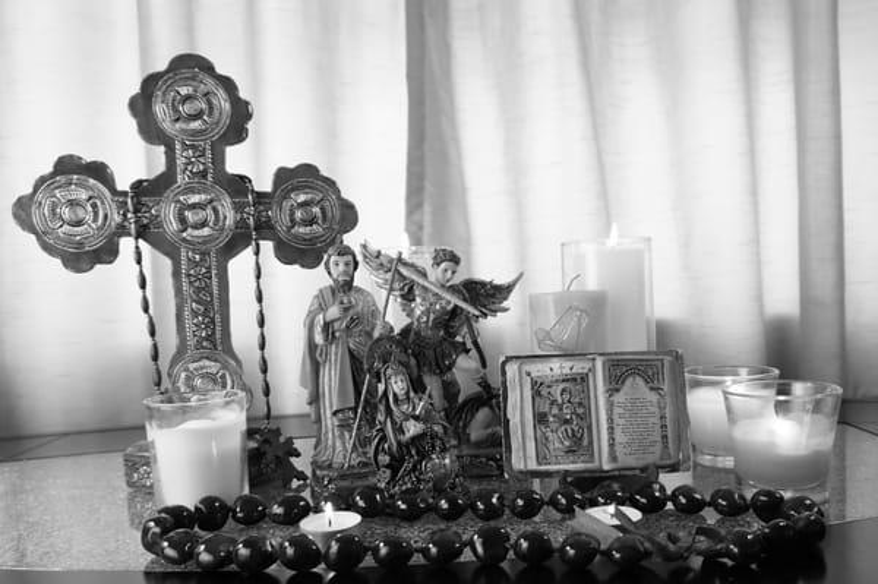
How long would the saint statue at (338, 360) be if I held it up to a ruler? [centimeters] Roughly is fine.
16 centimeters
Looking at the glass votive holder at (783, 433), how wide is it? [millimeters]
76 millimeters
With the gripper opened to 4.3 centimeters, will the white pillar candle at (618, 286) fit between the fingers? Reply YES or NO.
NO
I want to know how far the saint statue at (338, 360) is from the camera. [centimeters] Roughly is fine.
86 centimeters
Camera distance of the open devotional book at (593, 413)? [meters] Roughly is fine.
0.81 meters
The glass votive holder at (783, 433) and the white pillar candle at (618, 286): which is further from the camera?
the white pillar candle
